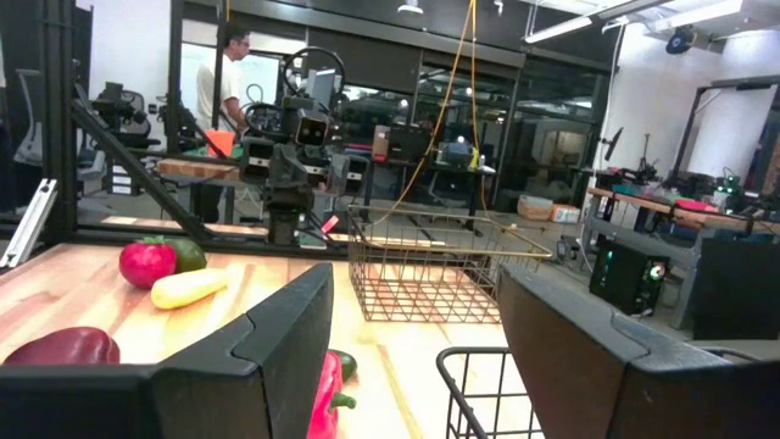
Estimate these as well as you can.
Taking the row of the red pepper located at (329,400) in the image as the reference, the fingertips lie above it.
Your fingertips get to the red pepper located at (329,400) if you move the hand 5.5 centimeters left, 17.9 centimeters down and 13.4 centimeters forward.
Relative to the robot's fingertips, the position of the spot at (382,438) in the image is lower.
